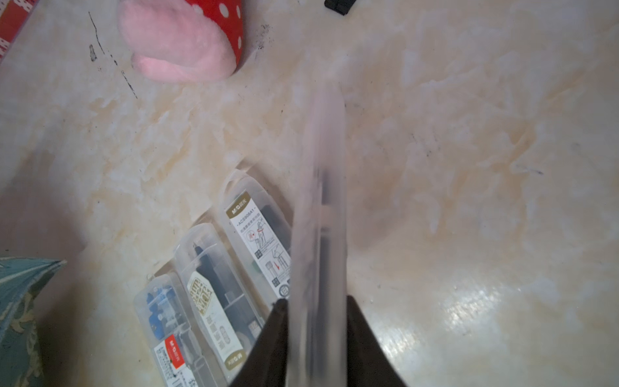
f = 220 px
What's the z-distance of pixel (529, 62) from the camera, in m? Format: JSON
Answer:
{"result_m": 0.133}
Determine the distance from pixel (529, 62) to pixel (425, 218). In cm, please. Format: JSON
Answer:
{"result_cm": 10.9}
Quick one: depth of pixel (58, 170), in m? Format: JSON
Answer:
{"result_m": 0.280}
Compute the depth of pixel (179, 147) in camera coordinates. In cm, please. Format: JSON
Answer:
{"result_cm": 21.6}
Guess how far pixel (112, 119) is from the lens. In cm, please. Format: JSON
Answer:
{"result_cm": 25.4}
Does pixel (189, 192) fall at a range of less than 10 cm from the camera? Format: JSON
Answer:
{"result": false}
